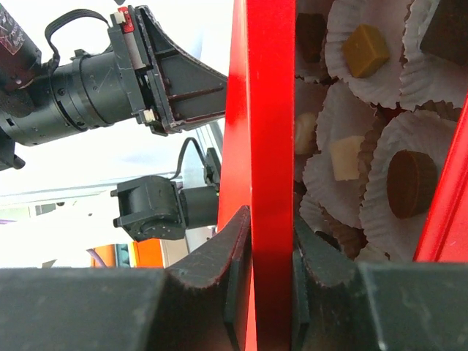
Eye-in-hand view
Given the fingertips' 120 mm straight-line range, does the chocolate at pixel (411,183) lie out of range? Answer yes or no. No
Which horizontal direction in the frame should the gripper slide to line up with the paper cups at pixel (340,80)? Right
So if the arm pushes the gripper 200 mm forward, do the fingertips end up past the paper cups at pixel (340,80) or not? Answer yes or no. Yes
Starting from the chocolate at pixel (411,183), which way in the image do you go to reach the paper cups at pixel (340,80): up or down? Up
